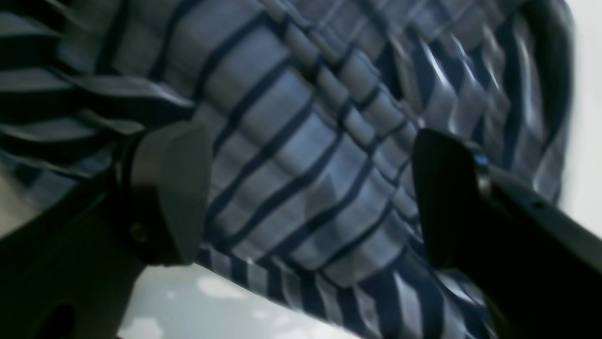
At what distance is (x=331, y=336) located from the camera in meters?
0.248

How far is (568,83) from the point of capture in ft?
0.837

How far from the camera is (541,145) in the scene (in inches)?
9.90

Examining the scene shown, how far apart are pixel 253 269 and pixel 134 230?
7.00 inches

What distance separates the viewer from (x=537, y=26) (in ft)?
0.820

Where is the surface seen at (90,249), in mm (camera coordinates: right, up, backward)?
(-40, -15, -63)

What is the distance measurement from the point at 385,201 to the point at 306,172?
0.060 meters

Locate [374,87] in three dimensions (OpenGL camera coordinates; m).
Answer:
(0.046, 0.051, -0.206)

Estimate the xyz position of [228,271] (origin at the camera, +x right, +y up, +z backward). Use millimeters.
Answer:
(-53, -75, -241)

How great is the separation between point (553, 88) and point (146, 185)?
0.303 m

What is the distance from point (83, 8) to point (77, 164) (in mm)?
87

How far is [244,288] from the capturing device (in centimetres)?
24.3

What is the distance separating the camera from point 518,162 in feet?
0.783

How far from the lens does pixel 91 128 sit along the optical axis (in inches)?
7.66

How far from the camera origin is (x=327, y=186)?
22.7 cm

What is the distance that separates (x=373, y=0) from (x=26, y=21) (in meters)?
0.213

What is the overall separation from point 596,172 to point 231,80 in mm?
295

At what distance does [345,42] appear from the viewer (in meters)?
0.214
